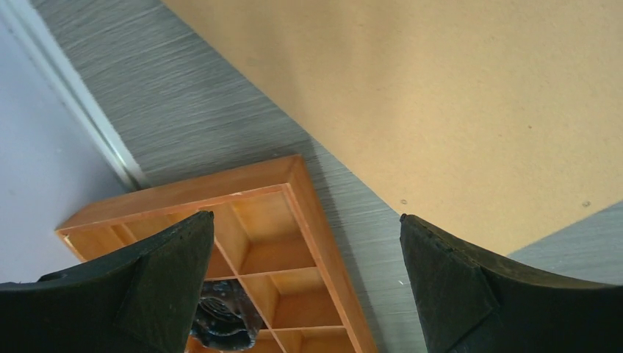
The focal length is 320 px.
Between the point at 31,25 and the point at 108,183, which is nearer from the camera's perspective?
the point at 31,25

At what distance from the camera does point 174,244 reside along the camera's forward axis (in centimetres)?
10.6

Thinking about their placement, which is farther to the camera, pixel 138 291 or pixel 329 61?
pixel 329 61

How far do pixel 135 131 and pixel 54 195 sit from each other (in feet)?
0.391

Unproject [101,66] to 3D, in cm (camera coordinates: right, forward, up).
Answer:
(-17.8, 26.5, 9.5)

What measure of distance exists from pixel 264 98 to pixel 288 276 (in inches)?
7.86

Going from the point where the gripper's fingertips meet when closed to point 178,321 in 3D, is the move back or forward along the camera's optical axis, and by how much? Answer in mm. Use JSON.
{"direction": "back", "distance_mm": 40}

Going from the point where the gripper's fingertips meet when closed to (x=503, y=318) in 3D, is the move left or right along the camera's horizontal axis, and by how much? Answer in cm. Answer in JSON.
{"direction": "right", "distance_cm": 4.5}

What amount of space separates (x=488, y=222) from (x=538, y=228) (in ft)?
0.136

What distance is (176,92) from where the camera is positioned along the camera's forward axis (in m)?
0.266

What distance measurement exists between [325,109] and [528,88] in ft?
0.474

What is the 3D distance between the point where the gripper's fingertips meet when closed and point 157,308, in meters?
0.073

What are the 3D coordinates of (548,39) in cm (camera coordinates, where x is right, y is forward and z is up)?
(15.3, 20.2, 9.0)

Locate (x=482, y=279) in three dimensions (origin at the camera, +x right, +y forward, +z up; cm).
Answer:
(4.2, 7.8, -2.5)

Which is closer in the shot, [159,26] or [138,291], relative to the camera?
[138,291]

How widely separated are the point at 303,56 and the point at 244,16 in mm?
50

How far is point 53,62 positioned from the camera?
0.919 ft

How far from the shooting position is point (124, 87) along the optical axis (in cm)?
27.2

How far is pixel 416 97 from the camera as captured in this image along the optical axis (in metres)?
0.236

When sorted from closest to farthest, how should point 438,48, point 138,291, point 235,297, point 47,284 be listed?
1. point 47,284
2. point 138,291
3. point 438,48
4. point 235,297

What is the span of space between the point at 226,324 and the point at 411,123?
10.31 inches

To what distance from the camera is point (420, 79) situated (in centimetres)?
22.9

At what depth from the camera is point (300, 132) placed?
0.268 meters

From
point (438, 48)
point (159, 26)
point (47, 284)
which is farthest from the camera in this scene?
point (159, 26)

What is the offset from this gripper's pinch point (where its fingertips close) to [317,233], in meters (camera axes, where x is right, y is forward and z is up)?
(0.007, 0.127, -0.030)

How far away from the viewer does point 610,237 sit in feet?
0.890

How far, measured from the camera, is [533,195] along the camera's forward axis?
0.861 ft
